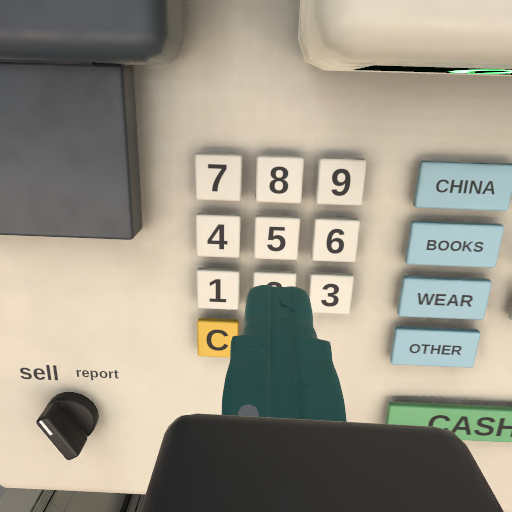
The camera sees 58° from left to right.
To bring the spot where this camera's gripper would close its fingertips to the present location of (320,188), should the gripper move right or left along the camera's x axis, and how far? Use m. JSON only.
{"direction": "right", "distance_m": 0.024}

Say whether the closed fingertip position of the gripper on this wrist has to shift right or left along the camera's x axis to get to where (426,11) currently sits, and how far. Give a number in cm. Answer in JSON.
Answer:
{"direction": "right", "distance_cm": 3.5}

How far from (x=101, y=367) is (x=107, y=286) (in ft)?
0.175

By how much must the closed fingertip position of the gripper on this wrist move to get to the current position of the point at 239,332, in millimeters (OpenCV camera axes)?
(-17, 25, 96)

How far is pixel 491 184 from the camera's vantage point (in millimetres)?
222

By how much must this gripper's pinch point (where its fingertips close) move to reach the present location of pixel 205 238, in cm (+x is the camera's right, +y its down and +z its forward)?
(-3.3, -2.7, 6.9)

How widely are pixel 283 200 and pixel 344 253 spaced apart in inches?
1.65

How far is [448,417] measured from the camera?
10.58 inches

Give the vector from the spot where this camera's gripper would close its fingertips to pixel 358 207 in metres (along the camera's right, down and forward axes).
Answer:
(0.045, -0.043, 0.069)

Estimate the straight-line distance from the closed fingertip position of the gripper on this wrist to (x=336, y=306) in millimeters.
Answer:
87

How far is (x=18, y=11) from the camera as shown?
0.541 feet

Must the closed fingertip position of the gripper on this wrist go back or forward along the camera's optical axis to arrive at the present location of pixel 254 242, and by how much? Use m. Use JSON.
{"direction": "forward", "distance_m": 0.069}

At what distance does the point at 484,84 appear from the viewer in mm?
215

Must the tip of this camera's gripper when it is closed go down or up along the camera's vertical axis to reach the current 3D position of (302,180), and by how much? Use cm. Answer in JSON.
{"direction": "up", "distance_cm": 5.5}

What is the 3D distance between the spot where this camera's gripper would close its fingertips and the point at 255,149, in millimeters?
94

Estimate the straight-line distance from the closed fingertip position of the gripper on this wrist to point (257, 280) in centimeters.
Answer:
7.6

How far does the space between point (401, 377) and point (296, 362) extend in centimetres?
17.6

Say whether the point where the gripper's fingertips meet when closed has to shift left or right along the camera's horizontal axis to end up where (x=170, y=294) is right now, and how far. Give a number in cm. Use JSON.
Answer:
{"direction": "left", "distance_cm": 5.5}

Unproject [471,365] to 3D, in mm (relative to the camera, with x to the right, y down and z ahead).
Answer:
(120, 61, 257)

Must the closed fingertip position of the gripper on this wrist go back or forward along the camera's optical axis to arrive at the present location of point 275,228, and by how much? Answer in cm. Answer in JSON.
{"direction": "forward", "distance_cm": 6.5}
